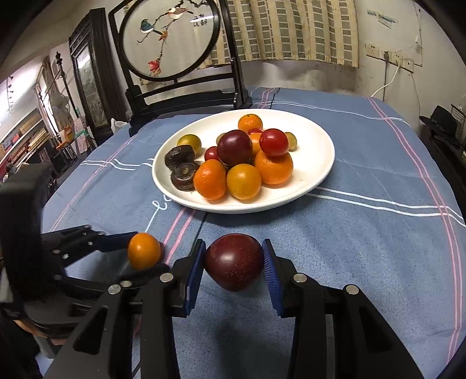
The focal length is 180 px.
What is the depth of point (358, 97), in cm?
41.3
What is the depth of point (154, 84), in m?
1.091
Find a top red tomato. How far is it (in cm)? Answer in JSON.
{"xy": [274, 143], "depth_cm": 16.6}
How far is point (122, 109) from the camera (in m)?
1.266
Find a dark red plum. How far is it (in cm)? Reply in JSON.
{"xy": [234, 262], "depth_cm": 10.2}
